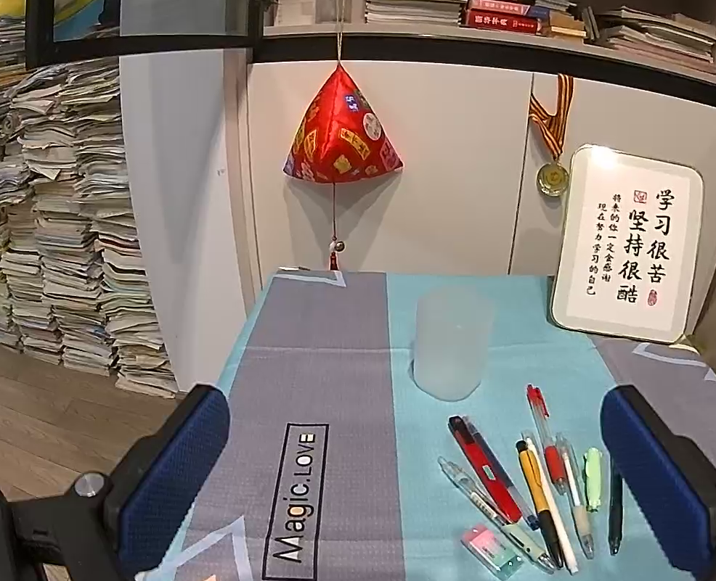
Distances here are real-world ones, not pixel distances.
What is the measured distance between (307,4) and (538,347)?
2.430ft

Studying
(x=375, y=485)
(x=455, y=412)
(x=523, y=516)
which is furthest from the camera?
(x=455, y=412)

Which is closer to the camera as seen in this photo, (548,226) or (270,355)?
(270,355)

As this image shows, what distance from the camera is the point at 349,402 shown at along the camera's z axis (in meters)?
0.434

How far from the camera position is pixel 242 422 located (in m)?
0.406

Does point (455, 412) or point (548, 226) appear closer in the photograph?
point (455, 412)

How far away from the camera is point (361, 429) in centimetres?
40.3

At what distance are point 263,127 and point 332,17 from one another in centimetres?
24.2

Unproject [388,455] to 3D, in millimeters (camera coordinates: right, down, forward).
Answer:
(24, 146, 375)

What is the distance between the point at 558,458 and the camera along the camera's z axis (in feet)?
1.135

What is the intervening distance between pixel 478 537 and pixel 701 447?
259mm

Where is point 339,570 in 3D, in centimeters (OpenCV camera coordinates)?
(-2.0, 20.1, 27.5)

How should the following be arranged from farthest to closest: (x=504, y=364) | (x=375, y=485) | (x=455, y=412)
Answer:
(x=504, y=364) → (x=455, y=412) → (x=375, y=485)

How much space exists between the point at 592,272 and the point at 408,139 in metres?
0.415

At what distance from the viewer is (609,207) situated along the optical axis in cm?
49.7

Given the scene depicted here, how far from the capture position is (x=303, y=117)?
764mm

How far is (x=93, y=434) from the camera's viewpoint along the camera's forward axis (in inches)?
39.62

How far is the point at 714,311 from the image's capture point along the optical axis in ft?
2.926

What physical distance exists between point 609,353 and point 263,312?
44.1 cm

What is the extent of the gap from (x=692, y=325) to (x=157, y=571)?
3.915ft

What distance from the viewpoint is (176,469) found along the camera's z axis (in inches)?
3.33

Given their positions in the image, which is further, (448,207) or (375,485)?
(448,207)

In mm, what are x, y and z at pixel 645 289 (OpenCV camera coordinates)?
(366, 4, 486)
